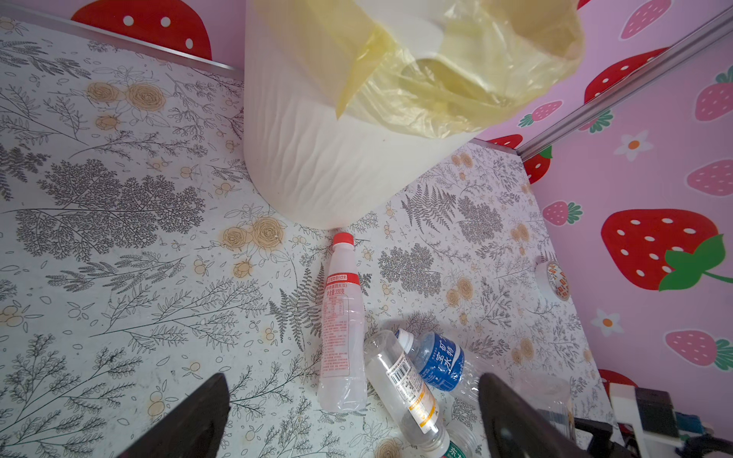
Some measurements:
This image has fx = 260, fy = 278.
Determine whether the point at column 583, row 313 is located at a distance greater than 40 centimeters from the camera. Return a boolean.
True
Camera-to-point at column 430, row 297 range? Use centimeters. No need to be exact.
44
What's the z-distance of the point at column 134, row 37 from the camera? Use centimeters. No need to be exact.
36
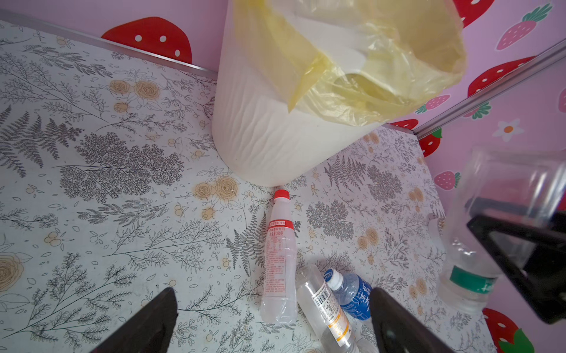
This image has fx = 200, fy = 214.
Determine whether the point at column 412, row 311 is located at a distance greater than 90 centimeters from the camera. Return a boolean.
False
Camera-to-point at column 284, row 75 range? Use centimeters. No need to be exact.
16
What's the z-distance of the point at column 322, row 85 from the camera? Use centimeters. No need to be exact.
16
